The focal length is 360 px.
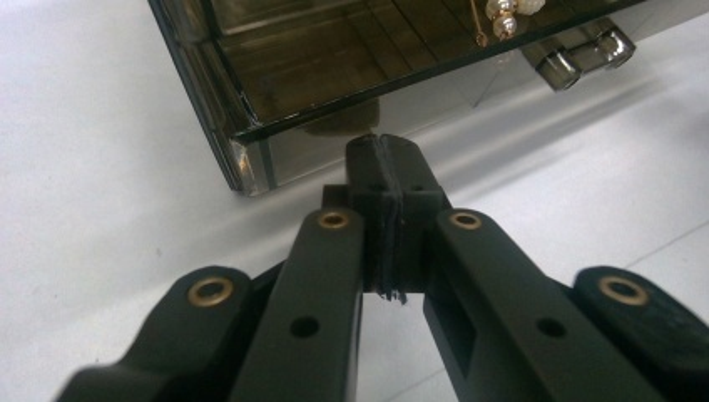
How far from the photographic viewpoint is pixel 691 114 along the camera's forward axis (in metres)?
0.189

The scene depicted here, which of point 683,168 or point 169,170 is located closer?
point 169,170

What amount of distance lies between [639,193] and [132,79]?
0.229m

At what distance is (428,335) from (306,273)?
7.9 cm

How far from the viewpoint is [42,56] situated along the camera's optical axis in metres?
0.150

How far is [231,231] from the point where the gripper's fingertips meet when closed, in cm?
5.8

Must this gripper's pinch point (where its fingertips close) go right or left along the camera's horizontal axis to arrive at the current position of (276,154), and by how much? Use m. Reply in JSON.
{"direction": "left", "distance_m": 0.030}

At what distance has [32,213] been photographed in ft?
0.411

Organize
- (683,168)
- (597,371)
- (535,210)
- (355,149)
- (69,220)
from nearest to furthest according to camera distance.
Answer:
1. (597,371)
2. (355,149)
3. (69,220)
4. (535,210)
5. (683,168)

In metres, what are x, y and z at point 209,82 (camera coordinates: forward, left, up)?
(0.086, 0.034, 0.028)

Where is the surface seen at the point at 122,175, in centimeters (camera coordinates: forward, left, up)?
(13.5, 8.7, 1.0)

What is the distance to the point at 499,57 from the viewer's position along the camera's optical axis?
0.139 m

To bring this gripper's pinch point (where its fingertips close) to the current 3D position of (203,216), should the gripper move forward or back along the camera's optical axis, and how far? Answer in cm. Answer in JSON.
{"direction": "forward", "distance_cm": 2.6}

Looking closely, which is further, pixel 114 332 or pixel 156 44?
pixel 156 44

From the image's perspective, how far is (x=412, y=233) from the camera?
0.280 ft

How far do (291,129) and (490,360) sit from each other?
0.080 metres

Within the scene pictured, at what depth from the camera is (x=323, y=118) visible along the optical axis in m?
0.109

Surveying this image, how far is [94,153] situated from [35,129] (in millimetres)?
24

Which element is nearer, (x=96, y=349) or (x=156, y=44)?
(x=96, y=349)

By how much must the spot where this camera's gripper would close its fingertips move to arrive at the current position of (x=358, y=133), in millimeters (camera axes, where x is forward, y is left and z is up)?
(19, 3, 19)

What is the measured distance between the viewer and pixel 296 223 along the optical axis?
13.7 cm

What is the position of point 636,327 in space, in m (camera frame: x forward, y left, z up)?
(0.055, -0.043, -0.019)

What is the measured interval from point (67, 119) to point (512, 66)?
181 mm

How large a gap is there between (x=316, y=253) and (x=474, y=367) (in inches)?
1.39

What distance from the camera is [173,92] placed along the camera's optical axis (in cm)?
15.2

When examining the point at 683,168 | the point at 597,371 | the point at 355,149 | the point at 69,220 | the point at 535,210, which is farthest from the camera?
the point at 683,168

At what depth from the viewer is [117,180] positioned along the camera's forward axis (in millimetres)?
134
